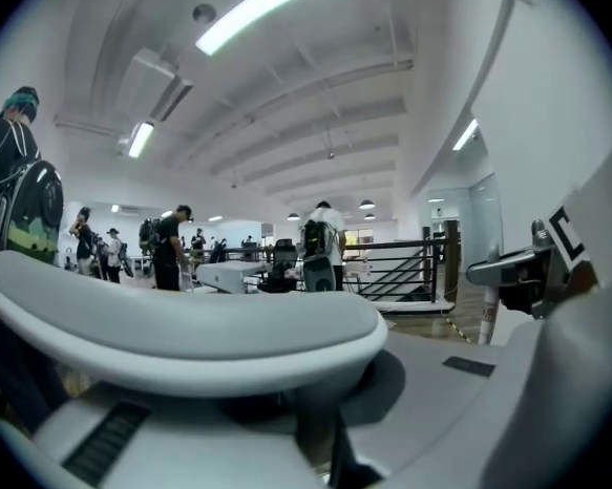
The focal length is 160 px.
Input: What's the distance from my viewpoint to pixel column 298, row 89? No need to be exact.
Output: 1.7 meters
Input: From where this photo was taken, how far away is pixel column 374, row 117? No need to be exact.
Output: 2.3 meters
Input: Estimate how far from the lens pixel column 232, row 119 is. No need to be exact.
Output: 2.1 meters
